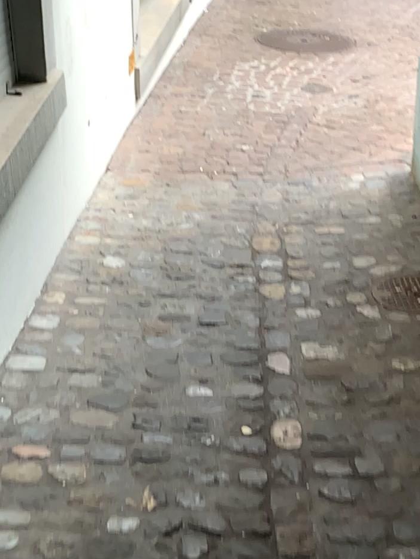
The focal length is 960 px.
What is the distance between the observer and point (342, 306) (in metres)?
3.16

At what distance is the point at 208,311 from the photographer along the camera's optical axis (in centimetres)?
312

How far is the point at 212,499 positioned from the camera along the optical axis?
7.53 feet

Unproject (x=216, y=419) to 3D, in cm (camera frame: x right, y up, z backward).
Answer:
(2, -36, -258)

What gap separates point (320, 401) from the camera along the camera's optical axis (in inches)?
105

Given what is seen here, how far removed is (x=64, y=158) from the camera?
3327 millimetres

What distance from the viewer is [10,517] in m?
2.20

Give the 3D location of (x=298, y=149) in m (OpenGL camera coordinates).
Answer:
(0.42, 0.62, -4.52)

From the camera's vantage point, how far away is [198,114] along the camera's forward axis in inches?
194

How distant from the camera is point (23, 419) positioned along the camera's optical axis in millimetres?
2526

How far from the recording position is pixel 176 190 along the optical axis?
161 inches

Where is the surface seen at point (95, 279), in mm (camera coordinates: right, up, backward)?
(-387, 1, -3270)
